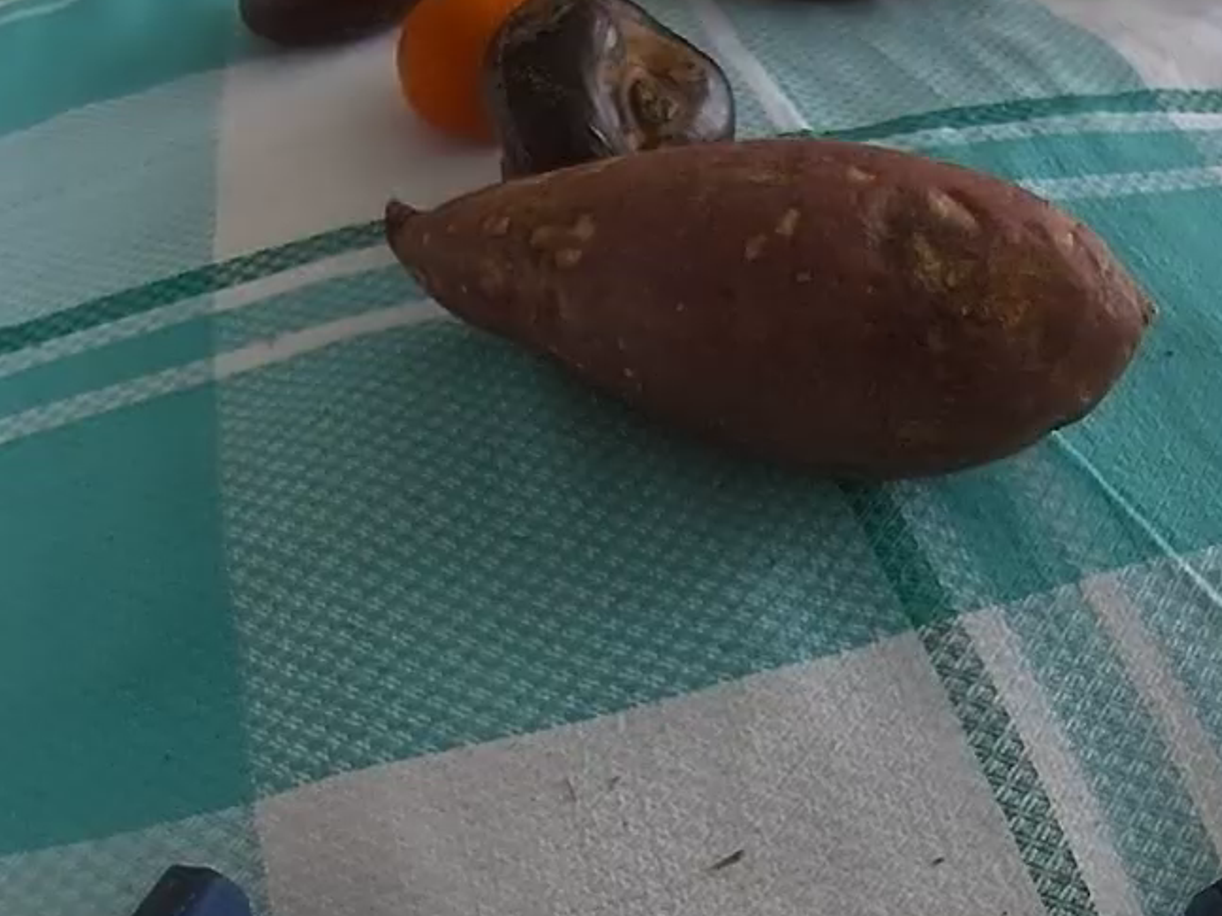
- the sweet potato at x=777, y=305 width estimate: 0.038 m
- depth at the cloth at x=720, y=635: 0.134 m
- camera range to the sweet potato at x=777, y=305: 0.126 m
